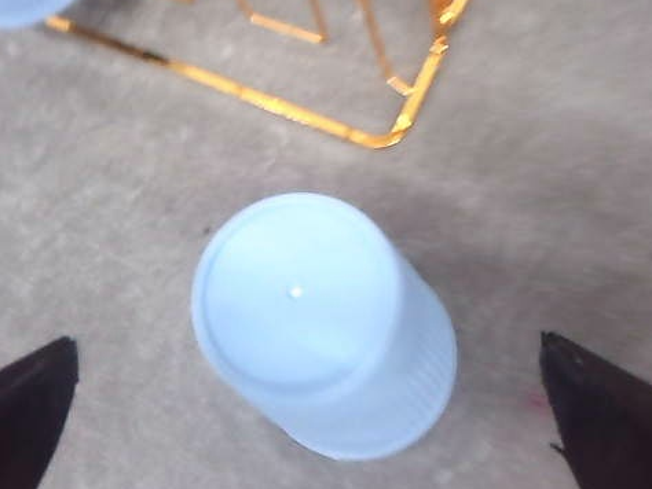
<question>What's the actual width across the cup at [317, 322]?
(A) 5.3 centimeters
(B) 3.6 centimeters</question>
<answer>A</answer>
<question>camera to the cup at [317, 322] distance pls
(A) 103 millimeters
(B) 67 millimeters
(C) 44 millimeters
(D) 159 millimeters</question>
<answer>D</answer>
